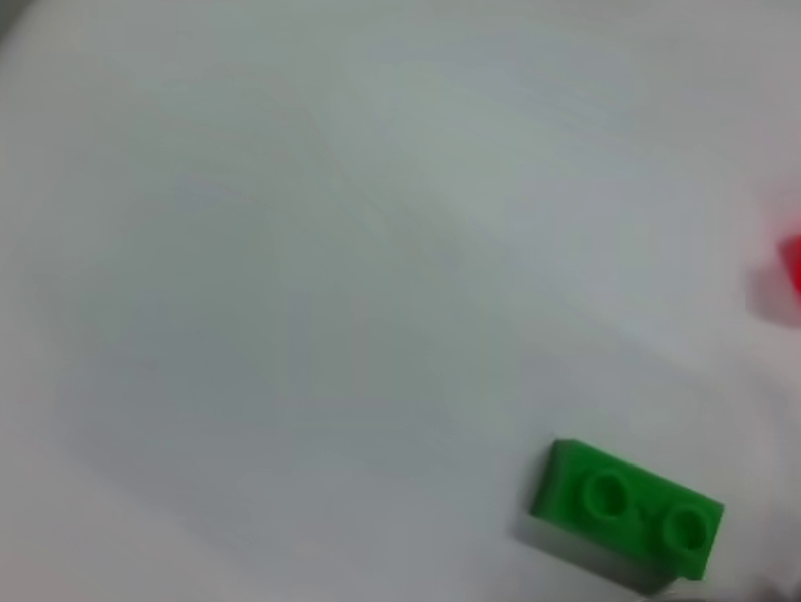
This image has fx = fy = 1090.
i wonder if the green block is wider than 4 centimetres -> nope
